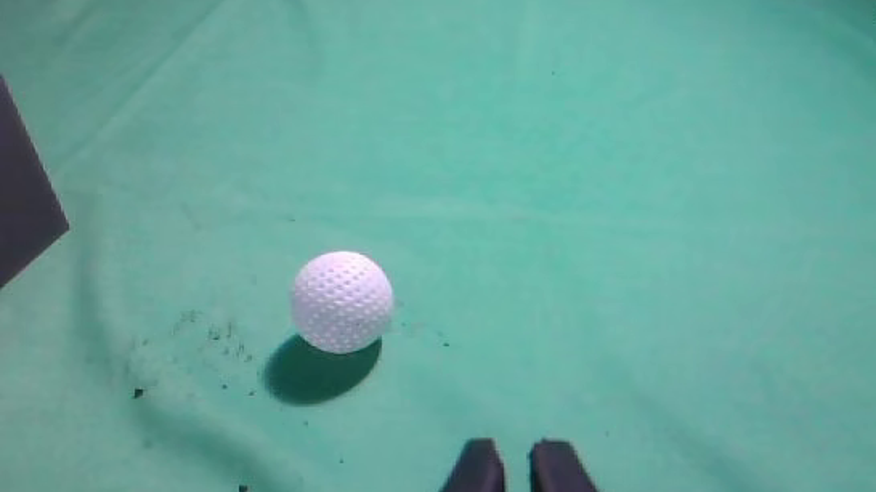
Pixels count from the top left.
(1) will need to grip the ball at pixel (344,300), how wide is it
Solution: 3.8 centimeters
(2) Compute the depth of the ball at pixel (344,300) in camera coordinates.
Solution: 29.4 centimeters
